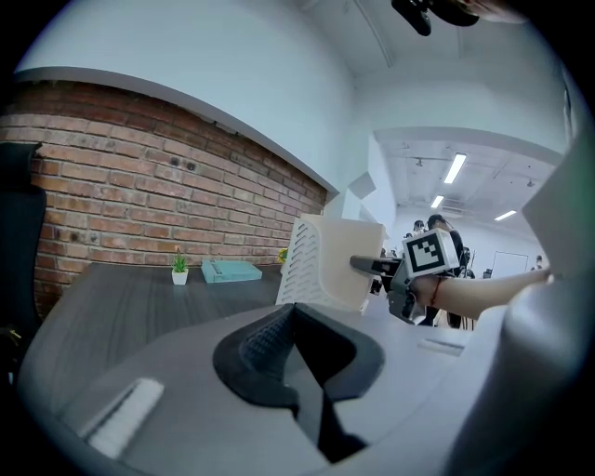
Question: What's the depth of the spot at (228, 284) in this frame? No need to be exact.
Answer: about 505 millimeters

Question: How far from the camera would you say the spot at (284, 178) is? No need to be exact.
Answer: about 869 millimeters

Question: So which is further, the spot at (241, 274) or the spot at (356, 228)?
Answer: the spot at (241, 274)

Question: How far off is the spot at (285, 200) from whoever took this picture? No need to be exact.
Answer: about 913 millimeters

Question: Range to the spot at (375, 116)? No need to be exact.
Answer: about 1045 millimeters

Question: Work out how far the spot at (277, 287) is from the camera's viewpoint. No need to be exact.
Answer: about 590 millimeters

Question: How far does the spot at (356, 228) sit from the spot at (284, 178)? No need to be exact.
Answer: about 701 millimeters

